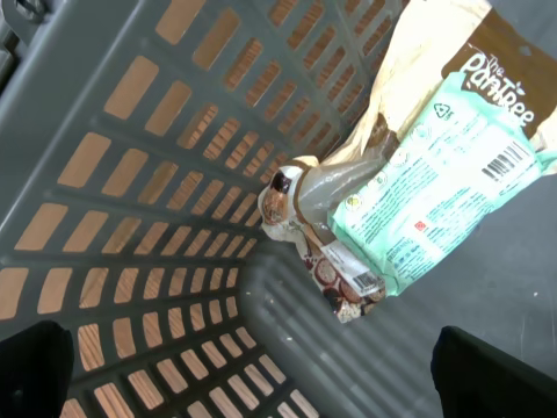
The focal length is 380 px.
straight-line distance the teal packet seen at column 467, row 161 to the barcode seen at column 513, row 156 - 2.4 centimetres
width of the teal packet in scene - 6.6 centimetres
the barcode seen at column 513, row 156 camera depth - 21.5 centimetres
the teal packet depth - 22.4 centimetres
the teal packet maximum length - 12.5 centimetres
